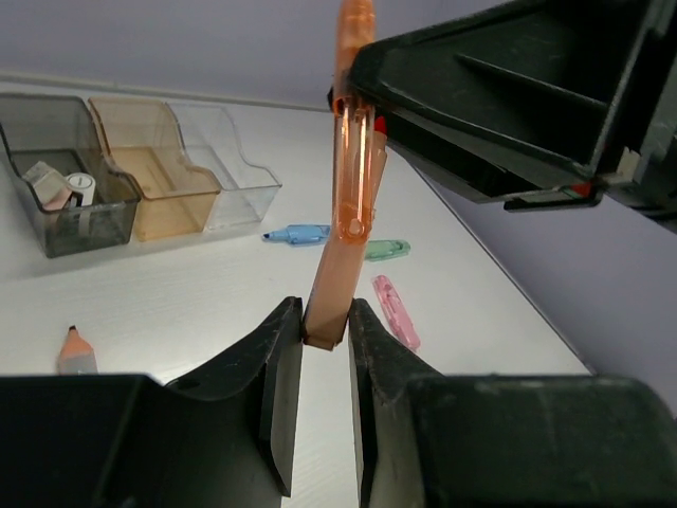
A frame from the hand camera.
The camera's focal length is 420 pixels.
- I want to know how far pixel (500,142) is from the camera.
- The camera is 0.126 metres from pixel (500,142).
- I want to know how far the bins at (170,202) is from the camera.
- The camera is 0.400 metres from the bins at (170,202).
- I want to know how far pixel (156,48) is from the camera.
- The camera is 0.586 metres from pixel (156,48).
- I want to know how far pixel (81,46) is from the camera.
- The camera is 0.535 metres from pixel (81,46).
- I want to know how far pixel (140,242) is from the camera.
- The camera is 0.421 metres from pixel (140,242).
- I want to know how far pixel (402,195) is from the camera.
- The camera is 0.736 metres from pixel (402,195).
